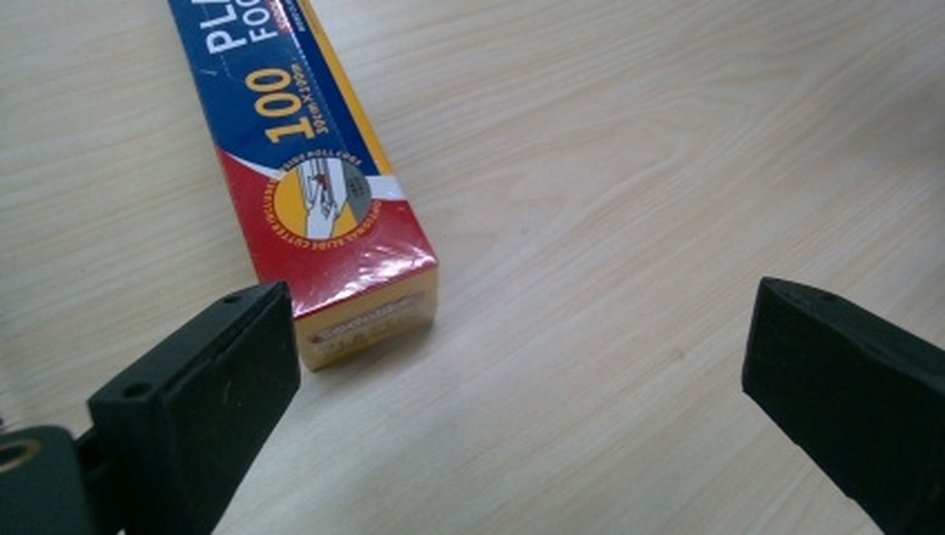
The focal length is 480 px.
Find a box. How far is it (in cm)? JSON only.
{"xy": [335, 239], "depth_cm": 15.0}
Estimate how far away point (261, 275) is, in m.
0.143
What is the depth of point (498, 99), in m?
0.254
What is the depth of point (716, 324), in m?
0.212
